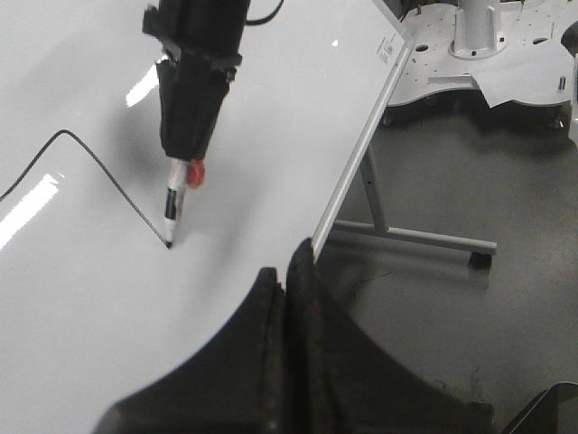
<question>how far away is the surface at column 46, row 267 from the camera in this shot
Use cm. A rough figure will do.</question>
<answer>34cm or so.</answer>
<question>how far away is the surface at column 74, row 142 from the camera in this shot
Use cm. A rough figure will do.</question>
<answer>38cm or so.</answer>
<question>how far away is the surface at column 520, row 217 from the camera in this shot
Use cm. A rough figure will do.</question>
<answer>127cm or so.</answer>
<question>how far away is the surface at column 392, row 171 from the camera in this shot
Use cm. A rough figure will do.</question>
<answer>154cm or so.</answer>
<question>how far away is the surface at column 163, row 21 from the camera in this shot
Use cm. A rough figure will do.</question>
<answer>32cm or so.</answer>
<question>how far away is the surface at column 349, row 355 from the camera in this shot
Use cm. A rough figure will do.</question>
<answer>7cm or so.</answer>
